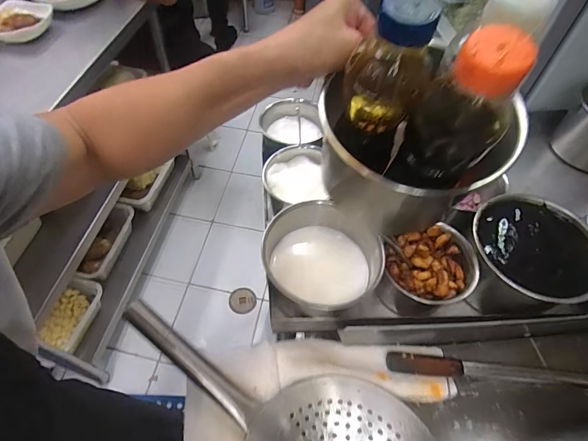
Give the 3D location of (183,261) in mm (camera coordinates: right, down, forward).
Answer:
(-452, 166, 1443)

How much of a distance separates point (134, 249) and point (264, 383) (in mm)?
967

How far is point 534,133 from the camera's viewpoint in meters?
0.779

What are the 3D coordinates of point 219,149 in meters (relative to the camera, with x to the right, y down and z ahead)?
(-0.396, -0.372, 1.873)

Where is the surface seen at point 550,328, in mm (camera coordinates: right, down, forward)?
(353, 150, 541)

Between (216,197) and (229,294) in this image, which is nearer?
(229,294)

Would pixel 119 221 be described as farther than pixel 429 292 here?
Yes

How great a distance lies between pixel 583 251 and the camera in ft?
1.721

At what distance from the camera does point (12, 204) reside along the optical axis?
9.68 inches

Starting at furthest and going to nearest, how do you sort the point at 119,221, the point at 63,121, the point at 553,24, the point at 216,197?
the point at 216,197 > the point at 119,221 > the point at 553,24 > the point at 63,121

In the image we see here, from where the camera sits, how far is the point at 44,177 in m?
0.272

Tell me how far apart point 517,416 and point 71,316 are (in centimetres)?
115.8

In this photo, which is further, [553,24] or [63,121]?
[553,24]

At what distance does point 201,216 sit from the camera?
156.2 cm

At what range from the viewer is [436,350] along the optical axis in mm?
507

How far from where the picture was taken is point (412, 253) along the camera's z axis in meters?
0.537

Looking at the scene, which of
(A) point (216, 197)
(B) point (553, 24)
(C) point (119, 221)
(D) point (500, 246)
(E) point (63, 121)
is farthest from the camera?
(A) point (216, 197)

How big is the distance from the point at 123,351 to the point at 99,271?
11.93 inches

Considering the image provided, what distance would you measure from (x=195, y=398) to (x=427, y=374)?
0.291 m

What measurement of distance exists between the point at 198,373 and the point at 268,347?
0.103 m

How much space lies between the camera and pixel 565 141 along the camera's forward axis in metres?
0.744

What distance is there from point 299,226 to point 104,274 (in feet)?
3.028

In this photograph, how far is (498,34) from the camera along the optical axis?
225 millimetres
